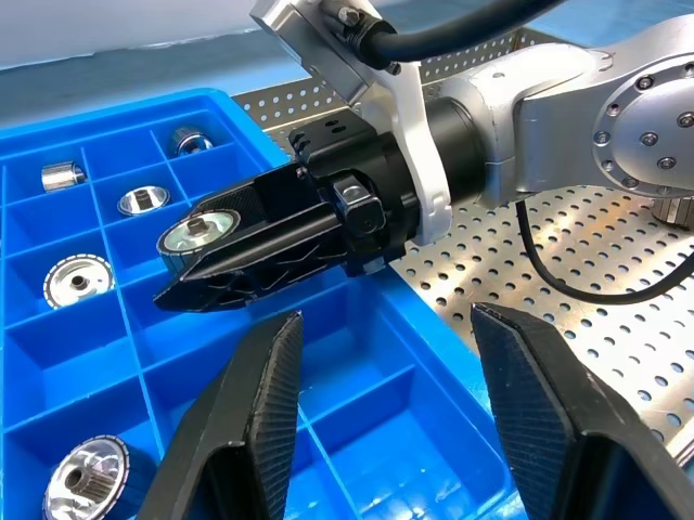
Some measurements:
The surface at (x=4, y=153) is at a depth of 0.276 m.
In this photo, of the surface at (x=651, y=376) and the surface at (x=666, y=115), the more distant one is the surface at (x=651, y=376).
The distance between the lens and the surface at (x=230, y=398) is 0.070 m.
Measured in 3D, the distance from the surface at (x=530, y=502) to the surface at (x=651, y=376) is 0.217 m.
With the surface at (x=530, y=502) set to zero depth, the surface at (x=472, y=94) sits at 0.089 m.
